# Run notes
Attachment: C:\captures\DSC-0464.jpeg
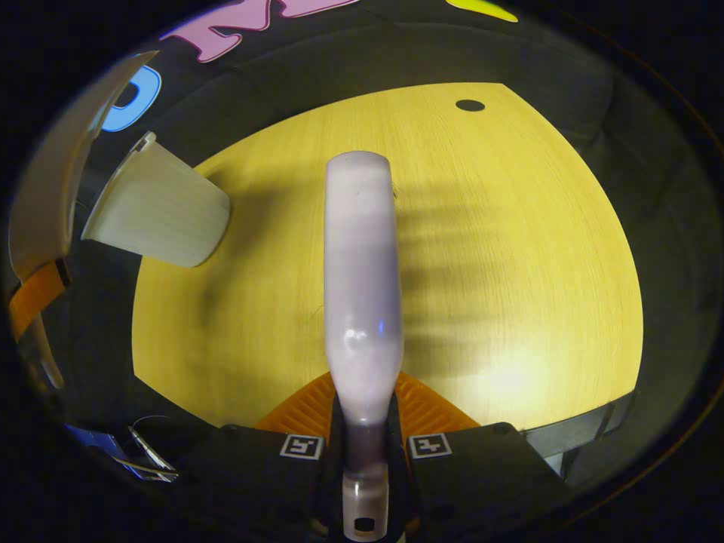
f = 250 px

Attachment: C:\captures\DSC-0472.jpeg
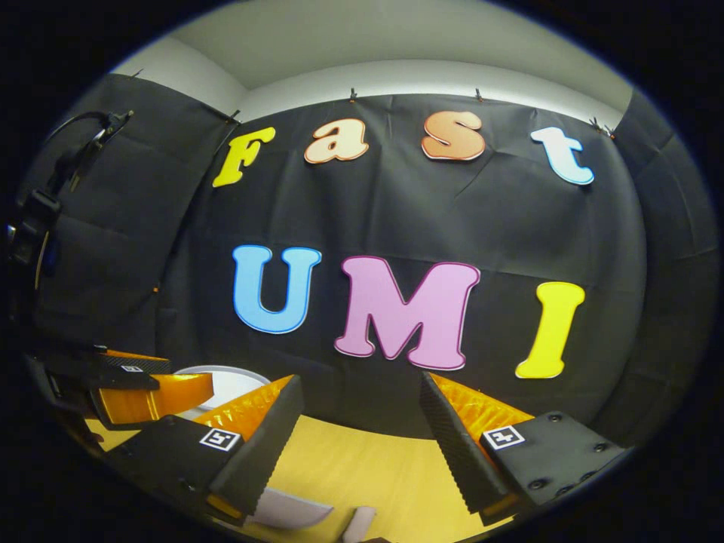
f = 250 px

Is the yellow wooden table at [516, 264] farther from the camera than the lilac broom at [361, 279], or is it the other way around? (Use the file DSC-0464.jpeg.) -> The yellow wooden table
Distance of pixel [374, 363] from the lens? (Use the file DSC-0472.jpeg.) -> 38.3 cm
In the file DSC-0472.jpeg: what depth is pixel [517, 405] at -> 30.8 cm
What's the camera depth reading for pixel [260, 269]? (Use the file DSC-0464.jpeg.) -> 25.4 cm
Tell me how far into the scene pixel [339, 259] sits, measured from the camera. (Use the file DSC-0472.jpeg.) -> 41.8 cm
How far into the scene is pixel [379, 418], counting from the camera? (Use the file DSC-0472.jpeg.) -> 37.0 cm
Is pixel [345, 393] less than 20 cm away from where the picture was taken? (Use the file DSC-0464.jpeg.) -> Yes
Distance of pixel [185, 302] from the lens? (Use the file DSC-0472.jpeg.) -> 53.2 cm
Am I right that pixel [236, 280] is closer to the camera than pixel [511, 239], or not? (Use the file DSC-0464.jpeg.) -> No
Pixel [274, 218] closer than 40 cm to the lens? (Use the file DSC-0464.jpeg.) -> Yes
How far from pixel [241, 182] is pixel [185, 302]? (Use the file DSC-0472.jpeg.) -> 40.0 cm
